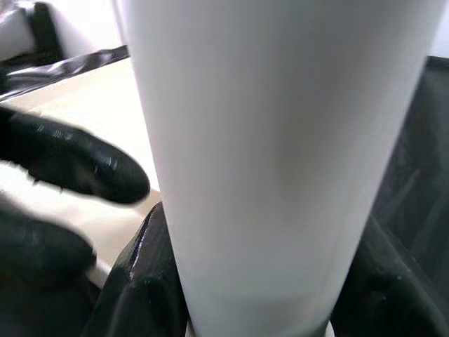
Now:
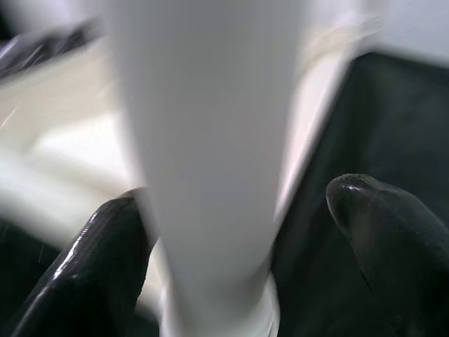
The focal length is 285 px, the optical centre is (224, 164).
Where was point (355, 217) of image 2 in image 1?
on the gripper
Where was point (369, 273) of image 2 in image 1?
on the gripper
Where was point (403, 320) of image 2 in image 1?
on the gripper
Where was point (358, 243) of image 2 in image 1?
on the gripper
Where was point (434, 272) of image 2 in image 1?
on the gripper
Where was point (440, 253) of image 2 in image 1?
on the gripper
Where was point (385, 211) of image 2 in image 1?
on the gripper
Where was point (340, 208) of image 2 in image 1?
on the gripper
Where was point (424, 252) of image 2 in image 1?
on the gripper
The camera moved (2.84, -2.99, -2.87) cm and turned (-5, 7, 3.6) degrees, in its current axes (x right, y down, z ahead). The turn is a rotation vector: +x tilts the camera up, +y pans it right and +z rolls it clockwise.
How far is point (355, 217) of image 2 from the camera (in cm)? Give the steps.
Same point in image 1: it moves with the camera, so can't triangulate
Depth ≈ 8.3 cm
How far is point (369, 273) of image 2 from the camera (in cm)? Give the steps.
Same point in image 1: it moves with the camera, so can't triangulate
Depth ≈ 7.5 cm
